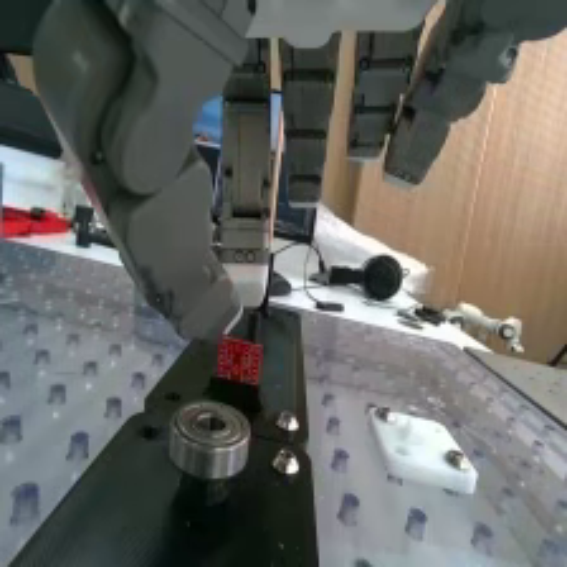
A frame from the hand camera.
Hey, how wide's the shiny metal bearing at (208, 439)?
About 0.9 in.

